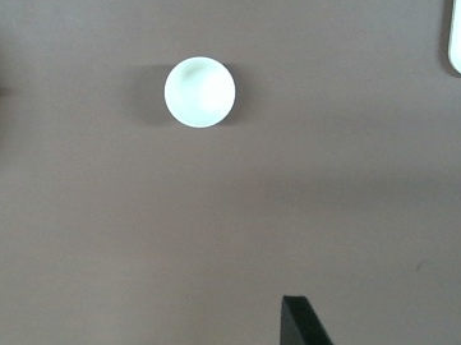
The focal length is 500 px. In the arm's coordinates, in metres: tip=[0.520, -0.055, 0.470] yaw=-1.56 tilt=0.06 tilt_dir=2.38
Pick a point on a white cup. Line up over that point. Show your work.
White cup: pixel (201, 88)
Where the gripper would land: (174, 135)
Error right in the picture ≈ 0.034 m
Error up in the picture ≈ 0.061 m
Picture right, in the arm's axes = (cos(yaw), sin(yaw)) = (cos(-1.56), sin(-1.56)) = (0.011, -1.000)
Picture up, in the arm's axes = (-sin(yaw), cos(yaw)) = (1.000, 0.011)
Move = error right × picture right + error up × picture up = 0.034 × (0.011, -1.000) + 0.061 × (1.000, 0.011) = (0.061, -0.033) m
Goal = tip + move = (0.520, -0.055) + (0.061, -0.033) = (0.581, -0.088) m
Length of the move = √(0.061² + (-0.033)²) = 0.069 m
Lined up before the move (within 0.02 m)? 0.069 ≥ 0.02, so no
